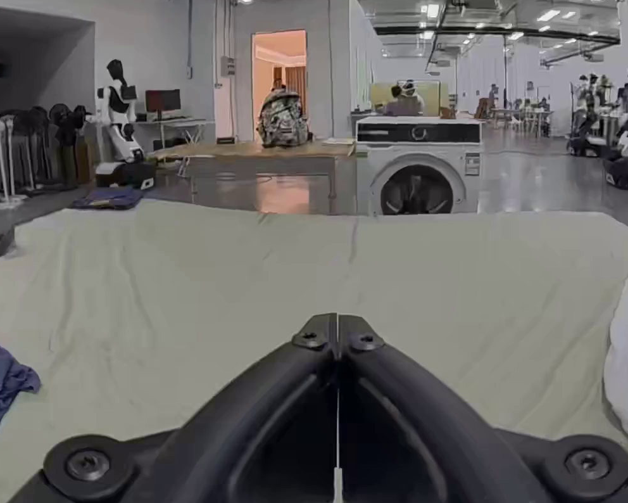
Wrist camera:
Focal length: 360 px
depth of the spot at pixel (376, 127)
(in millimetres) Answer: 1569 mm
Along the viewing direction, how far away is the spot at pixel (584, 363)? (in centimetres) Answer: 42.9 cm
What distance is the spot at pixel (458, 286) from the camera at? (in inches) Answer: 27.7 in
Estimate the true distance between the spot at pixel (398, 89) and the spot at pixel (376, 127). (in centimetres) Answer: 589.8 cm
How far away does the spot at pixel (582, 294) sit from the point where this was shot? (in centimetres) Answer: 58.7 cm
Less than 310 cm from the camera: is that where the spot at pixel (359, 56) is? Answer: no
